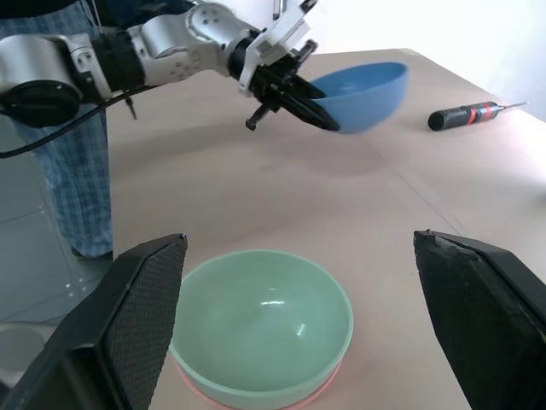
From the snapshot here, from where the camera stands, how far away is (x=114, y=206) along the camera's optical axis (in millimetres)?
395

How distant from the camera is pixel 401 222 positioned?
0.41 m

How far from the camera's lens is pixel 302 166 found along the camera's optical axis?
473 mm

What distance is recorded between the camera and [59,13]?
0.65 m

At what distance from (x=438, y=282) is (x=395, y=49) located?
95.1cm

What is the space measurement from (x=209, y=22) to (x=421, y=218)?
0.34 metres

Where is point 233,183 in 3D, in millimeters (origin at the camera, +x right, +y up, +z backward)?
(-47, 29, -436)

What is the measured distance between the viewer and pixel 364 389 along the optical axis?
26.3 centimetres

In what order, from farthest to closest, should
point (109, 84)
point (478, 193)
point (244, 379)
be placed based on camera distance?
point (478, 193), point (109, 84), point (244, 379)

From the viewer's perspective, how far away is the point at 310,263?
0.28 meters

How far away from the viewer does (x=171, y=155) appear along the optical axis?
47.1cm

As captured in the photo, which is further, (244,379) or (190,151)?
(190,151)

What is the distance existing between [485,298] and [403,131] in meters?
0.55

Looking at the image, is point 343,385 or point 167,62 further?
point 167,62

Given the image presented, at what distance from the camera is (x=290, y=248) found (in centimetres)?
36.5

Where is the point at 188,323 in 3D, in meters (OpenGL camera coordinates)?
(-0.062, -0.090, -0.257)

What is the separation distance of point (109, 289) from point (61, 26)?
2.615 ft

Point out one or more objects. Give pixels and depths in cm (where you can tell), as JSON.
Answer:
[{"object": "screwdriver", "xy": [473, 114], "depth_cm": 58.0}, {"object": "pink bowl", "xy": [201, 393]}]
